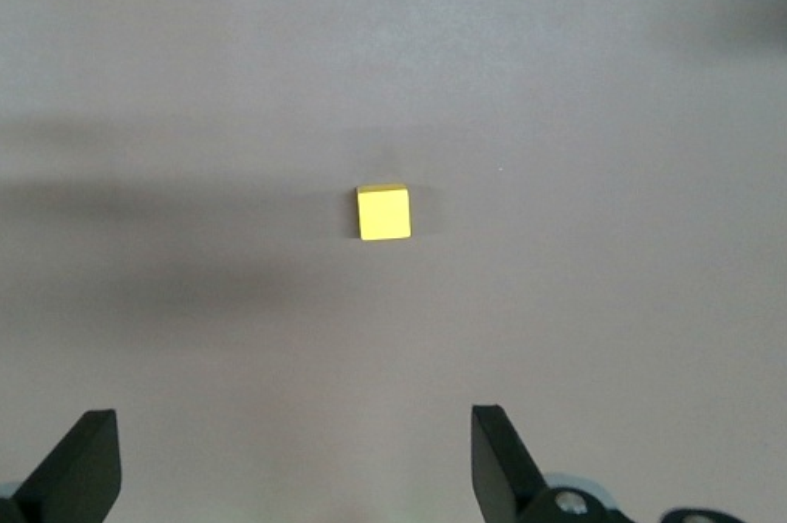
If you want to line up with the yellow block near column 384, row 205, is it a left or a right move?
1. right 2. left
1
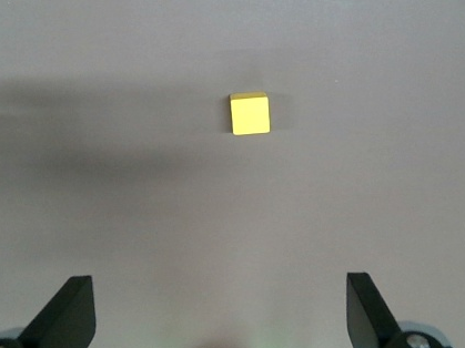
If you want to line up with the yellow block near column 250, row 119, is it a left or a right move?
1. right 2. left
1
